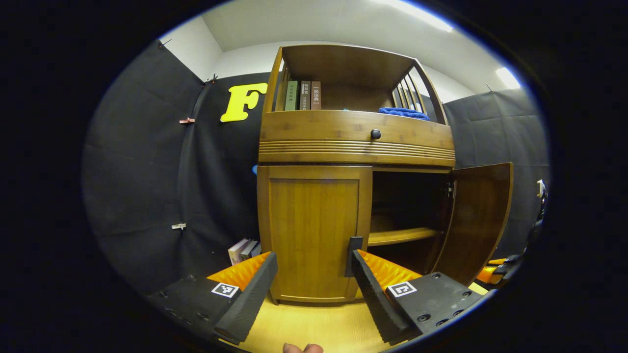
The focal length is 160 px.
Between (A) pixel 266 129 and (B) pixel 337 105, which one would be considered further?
(B) pixel 337 105

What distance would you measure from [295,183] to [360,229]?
0.206 meters

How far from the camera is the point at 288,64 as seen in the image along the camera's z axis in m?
0.558

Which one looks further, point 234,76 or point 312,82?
point 234,76

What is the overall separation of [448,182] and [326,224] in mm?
393

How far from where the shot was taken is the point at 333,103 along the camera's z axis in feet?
2.451

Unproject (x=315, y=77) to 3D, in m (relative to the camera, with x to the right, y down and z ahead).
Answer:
(0.011, -0.619, 0.673)

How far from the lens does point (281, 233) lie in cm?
37.1

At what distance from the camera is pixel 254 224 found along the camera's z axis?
81.3 cm

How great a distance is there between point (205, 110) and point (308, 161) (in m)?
0.942

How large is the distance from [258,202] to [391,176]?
0.624 metres

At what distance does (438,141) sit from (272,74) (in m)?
0.582

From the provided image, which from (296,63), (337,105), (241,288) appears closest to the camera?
(241,288)

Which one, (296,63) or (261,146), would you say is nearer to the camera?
(261,146)

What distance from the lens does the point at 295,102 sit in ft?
1.905

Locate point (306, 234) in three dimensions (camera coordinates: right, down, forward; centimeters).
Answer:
(-1.7, 15.6, 36.9)

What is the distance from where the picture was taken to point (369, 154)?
0.355 metres

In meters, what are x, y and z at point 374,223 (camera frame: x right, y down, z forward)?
(0.226, 0.190, 0.537)

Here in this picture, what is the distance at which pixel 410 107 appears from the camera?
570 mm

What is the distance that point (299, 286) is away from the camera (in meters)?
0.379

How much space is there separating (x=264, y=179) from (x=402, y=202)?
2.117 ft

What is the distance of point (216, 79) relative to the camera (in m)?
0.790

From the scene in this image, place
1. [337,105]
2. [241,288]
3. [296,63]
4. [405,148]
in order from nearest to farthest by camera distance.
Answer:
[241,288] < [405,148] < [296,63] < [337,105]
